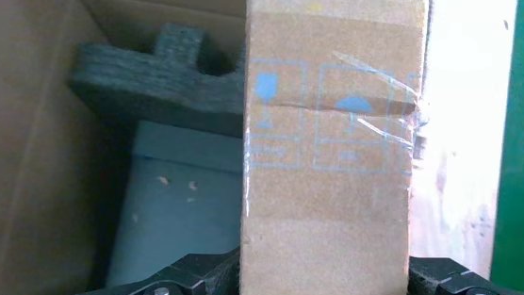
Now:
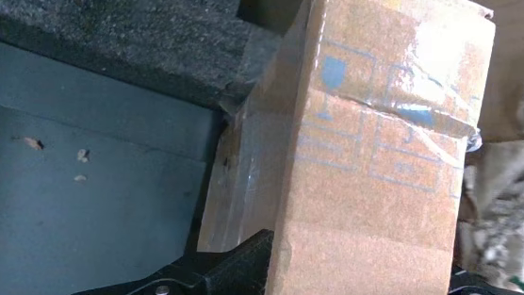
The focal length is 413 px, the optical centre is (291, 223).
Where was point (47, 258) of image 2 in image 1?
[171, 254]
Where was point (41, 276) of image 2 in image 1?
hidden
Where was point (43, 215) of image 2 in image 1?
[169, 225]
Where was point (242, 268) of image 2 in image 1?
moved
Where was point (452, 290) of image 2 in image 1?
on the gripper
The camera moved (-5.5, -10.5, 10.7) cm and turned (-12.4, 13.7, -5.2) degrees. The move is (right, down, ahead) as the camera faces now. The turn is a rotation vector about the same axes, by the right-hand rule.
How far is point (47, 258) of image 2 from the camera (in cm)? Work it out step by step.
In image 1: (171, 254)
Lens distortion: small
With the camera's turn undone = (171, 254) rotated by (12.4, -13.7, 5.2) degrees = (53, 145)
Disparity in y = 145 - 258 = -113 px
Pixels from centre = 145 - 223 = -78 px
Depth = (focal length × move down - pixels from centre × move ahead) / disparity = (413 × (-10.5) - (-78) × 10.7) / (-113) = (-4336.5 - (-834.6)) / (-113) = -3501.9 / (-113) = 31.0 cm
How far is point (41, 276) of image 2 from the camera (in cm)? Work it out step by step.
In image 1: hidden, so can't triangulate
Depth ≈ 31.2 cm
